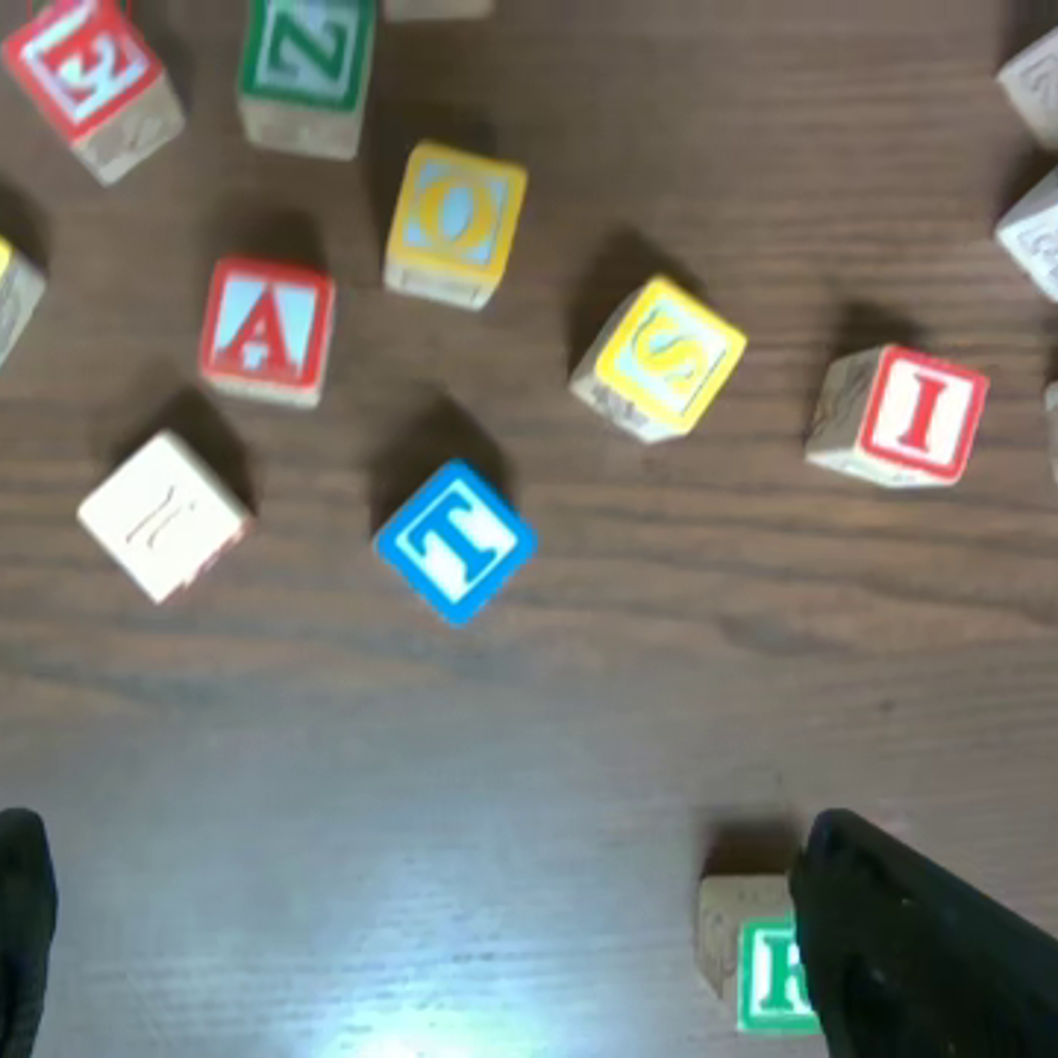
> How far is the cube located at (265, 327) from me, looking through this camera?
About 23.3 cm.
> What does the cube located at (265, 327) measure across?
About 3.0 cm.
